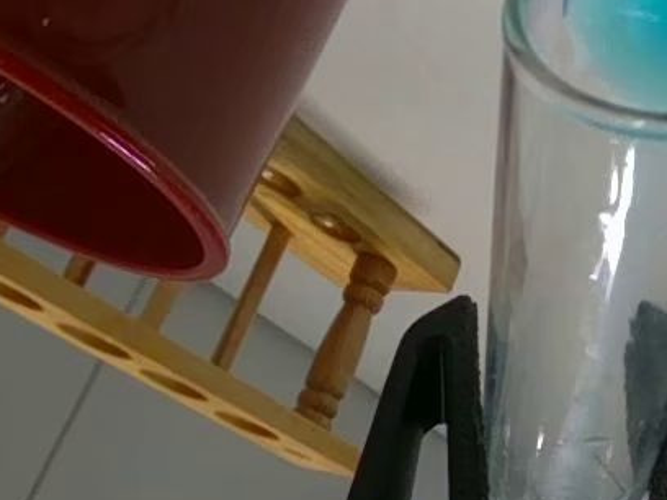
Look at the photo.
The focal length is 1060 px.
Q: What's the z-distance of the point at (x=293, y=12) from the camera in inches?
A: About 6in
Q: Would you say the point at (x=193, y=394) or the point at (x=327, y=267) is farther from the camera?
A: The point at (x=327, y=267)
Q: What is the depth value of the point at (x=456, y=36) in inches?
A: About 10in
Q: Let me know the depth of the point at (x=409, y=250). Give it in inches.
A: About 14in
Q: Depth comparison between the point at (x=322, y=160) and the point at (x=102, y=164): which is farther?
A: The point at (x=322, y=160)
